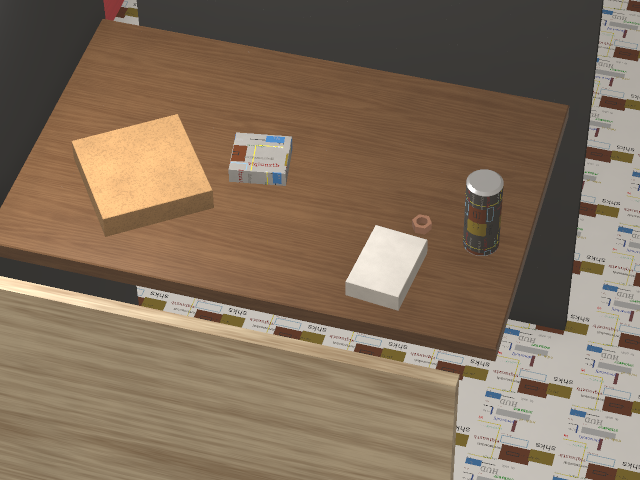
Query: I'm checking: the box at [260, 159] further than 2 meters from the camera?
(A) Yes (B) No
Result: A
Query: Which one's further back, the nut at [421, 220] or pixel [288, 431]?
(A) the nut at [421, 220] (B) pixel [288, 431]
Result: A
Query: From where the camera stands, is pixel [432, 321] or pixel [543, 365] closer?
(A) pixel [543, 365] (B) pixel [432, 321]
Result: B
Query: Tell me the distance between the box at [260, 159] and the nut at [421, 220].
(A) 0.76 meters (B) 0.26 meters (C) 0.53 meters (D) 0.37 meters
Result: B
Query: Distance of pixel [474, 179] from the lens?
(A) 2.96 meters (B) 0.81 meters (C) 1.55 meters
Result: A
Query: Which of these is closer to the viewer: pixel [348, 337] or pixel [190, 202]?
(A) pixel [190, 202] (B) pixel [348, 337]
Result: A
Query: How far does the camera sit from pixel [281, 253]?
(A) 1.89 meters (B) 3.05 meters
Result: B
